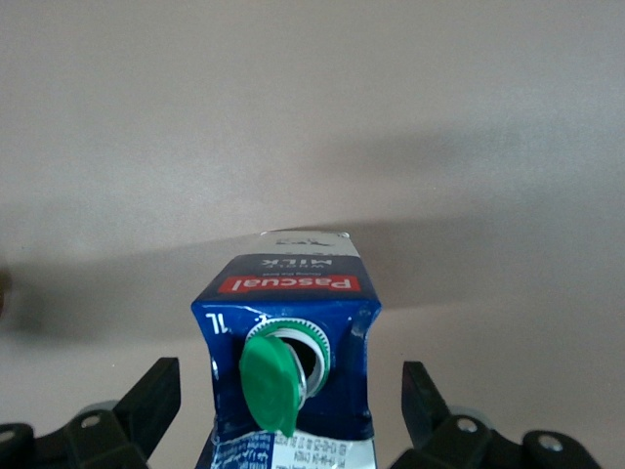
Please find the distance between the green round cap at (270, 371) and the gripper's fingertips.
About 0.046 meters from the green round cap at (270, 371).
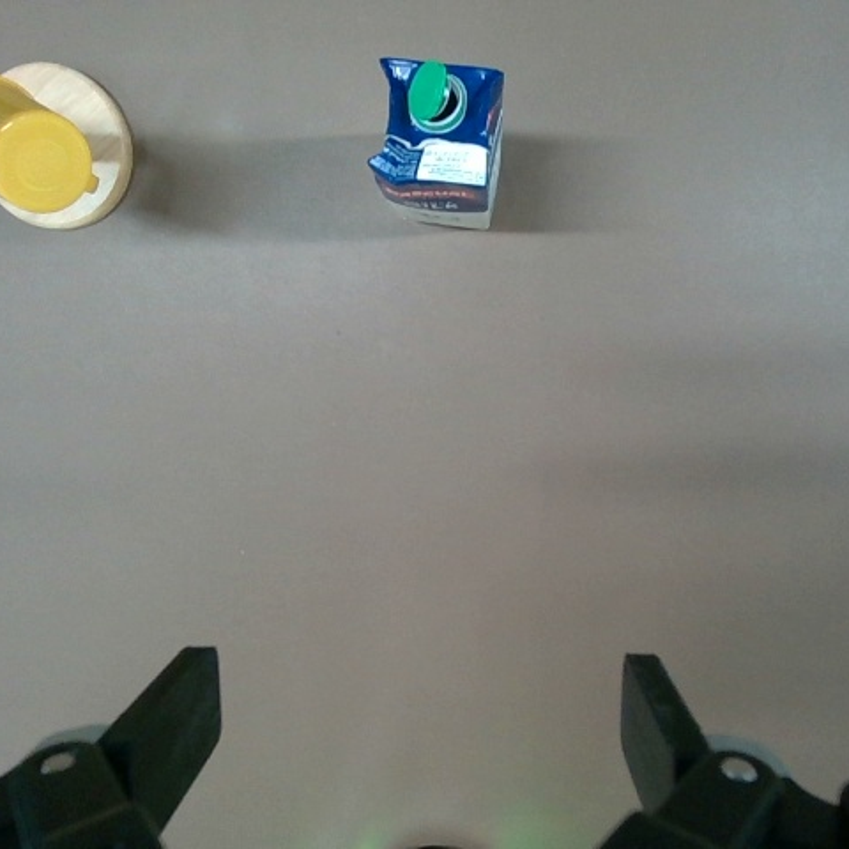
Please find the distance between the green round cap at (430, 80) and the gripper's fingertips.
About 0.328 meters from the green round cap at (430, 80).
